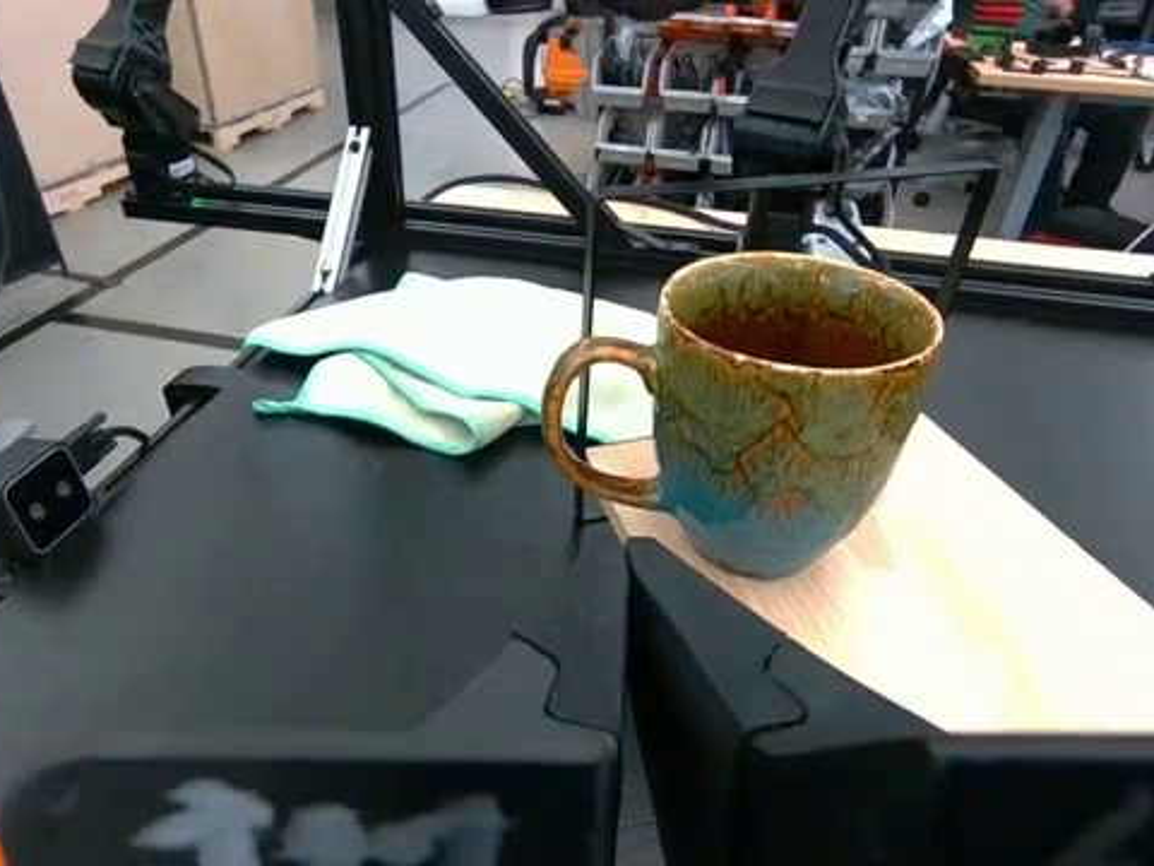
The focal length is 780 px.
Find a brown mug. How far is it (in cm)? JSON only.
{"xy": [794, 412], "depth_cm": 25.7}
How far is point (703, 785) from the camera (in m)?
0.07
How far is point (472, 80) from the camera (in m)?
0.64
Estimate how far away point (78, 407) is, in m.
2.05
